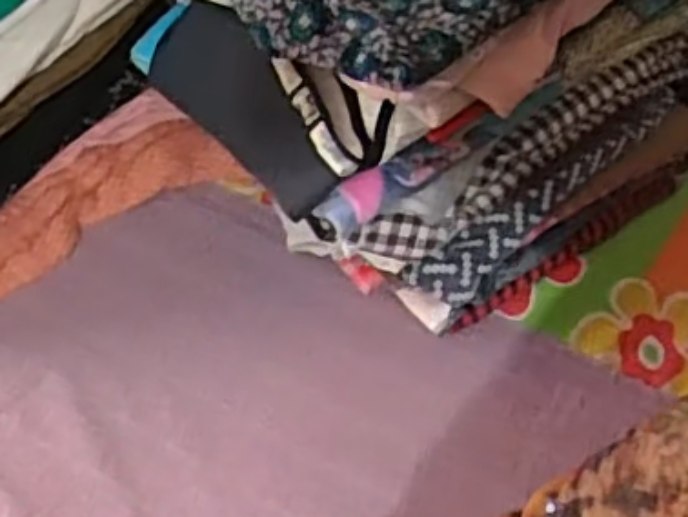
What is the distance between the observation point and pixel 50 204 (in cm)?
73.3

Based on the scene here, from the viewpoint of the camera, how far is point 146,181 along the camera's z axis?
31.28 inches

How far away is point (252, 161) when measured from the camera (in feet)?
2.178

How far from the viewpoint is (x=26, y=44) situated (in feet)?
2.126

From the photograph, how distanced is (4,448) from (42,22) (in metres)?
0.281

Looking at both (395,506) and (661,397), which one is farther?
(661,397)

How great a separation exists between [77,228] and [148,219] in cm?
5.6

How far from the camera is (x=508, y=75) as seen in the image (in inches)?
24.50

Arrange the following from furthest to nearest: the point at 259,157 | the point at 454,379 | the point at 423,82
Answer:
the point at 454,379
the point at 259,157
the point at 423,82

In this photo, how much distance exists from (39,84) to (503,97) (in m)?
0.309

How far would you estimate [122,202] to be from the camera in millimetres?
791

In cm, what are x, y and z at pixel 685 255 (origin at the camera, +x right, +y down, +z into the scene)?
(27.4, -0.3, 82.8)

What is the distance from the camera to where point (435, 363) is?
0.732m

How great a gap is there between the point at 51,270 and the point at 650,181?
481 millimetres

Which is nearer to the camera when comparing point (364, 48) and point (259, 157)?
point (364, 48)

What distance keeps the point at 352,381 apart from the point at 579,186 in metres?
0.224

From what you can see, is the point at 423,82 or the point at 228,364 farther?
the point at 228,364

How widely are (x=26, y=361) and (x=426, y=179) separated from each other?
0.997 feet

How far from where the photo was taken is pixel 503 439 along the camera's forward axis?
2.300 ft

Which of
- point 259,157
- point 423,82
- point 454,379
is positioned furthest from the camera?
point 454,379

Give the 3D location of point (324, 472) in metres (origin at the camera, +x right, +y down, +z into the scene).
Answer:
(-0.013, 0.139, 0.672)

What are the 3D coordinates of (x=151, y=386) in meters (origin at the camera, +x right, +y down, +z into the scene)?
(-0.132, 0.088, 0.697)

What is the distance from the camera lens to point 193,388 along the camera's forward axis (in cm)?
70.1
